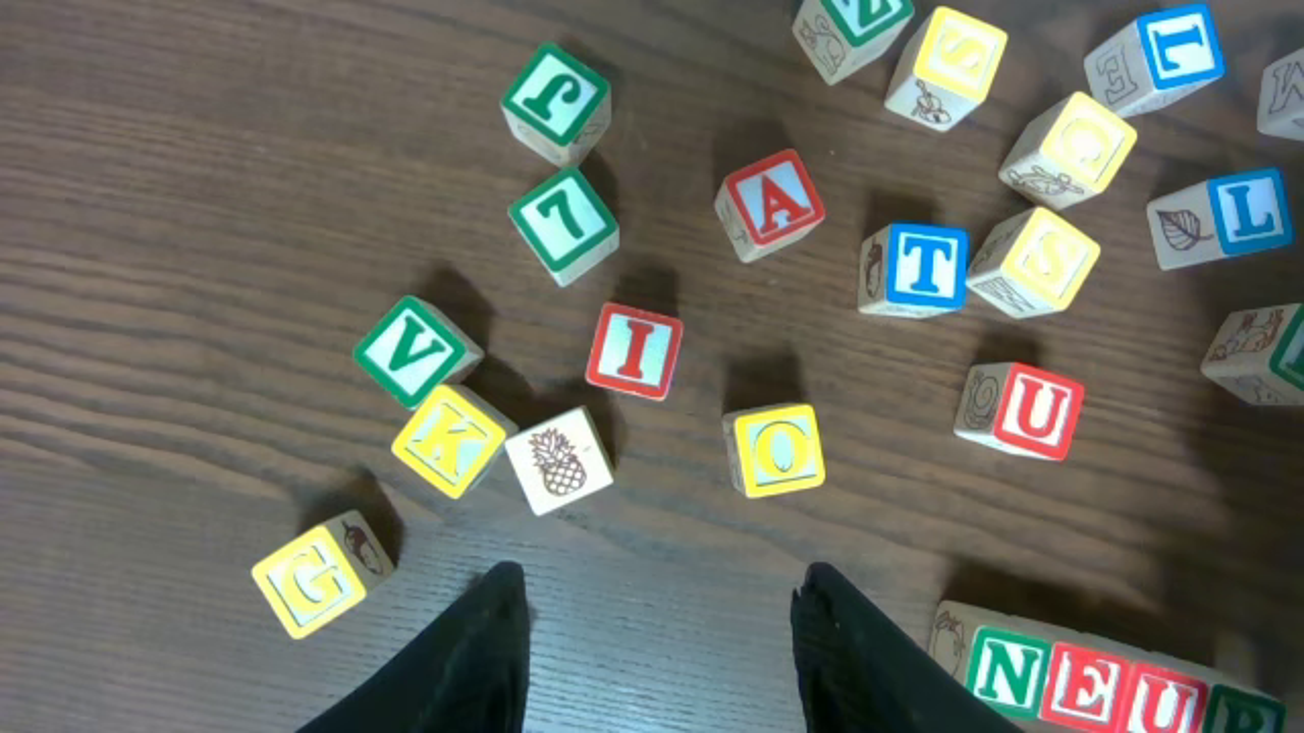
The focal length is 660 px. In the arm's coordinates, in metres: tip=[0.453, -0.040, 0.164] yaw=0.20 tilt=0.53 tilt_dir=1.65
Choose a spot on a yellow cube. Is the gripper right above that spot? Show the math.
Yellow cube: pixel (1040, 255)
Where the gripper would land: (622, 482)
Error right in the picture ≈ 0.154 m
Error up in the picture ≈ 0.089 m
Picture right, in the arm's axes = (cos(yaw), sin(yaw)) = (cos(0.20), sin(0.20)) = (0.980, 0.199)
Picture up, in the arm's axes = (-sin(yaw), cos(yaw)) = (-0.199, 0.980)
Move = error right × picture right + error up × picture up = 0.154 × (0.980, 0.199) + 0.089 × (-0.199, 0.980) = (0.133, 0.118) m
Goal = tip + move = (0.453, -0.040) + (0.133, 0.118) = (0.586, 0.078) m
Length of the move = √(0.133² + 0.118²) = 0.178 m
Lined up (within 0.02 m)? 0.178 ≥ 0.02, so no
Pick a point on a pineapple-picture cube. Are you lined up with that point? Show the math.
Pineapple-picture cube: pixel (555, 450)
Where the gripper would land: (622, 482)
Error right in the picture ≈ -0.025 m
Error up in the picture ≈ 0.014 m
Picture right, in the arm's axes = (cos(yaw), sin(yaw)) = (cos(0.20), sin(0.20)) = (0.980, 0.199)
Picture up, in the arm's axes = (-sin(yaw), cos(yaw)) = (-0.199, 0.980)
Move = error right × picture right + error up × picture up = -0.025 × (0.980, 0.199) + 0.014 × (-0.199, 0.980) = (-0.027, 0.009) m
Goal = tip + move = (0.453, -0.040) + (-0.027, 0.009) = (0.426, -0.031) m
Length of the move = √((-0.027)² + 0.009²) = 0.028 m
Lined up (within 0.02 m)? 0.028 ≥ 0.02, so no
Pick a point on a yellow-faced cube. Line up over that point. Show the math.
Yellow-faced cube: pixel (771, 434)
Where the gripper would land: (622, 482)
Error right in the picture ≈ 0.052 m
Error up in the picture ≈ 0.021 m
Picture right, in the arm's axes = (cos(yaw), sin(yaw)) = (cos(0.20), sin(0.20)) = (0.980, 0.199)
Picture up, in the arm's axes = (-sin(yaw), cos(yaw)) = (-0.199, 0.980)
Move = error right × picture right + error up × picture up = 0.052 × (0.980, 0.199) + 0.021 × (-0.199, 0.980) = (0.047, 0.031) m
Goal = tip + move = (0.453, -0.040) + (0.047, 0.031) = (0.500, -0.009) m
Length of the move = √(0.047² + 0.031²) = 0.056 m
Lined up already (within 0.02 m)? 0.056 ≥ 0.02, so no
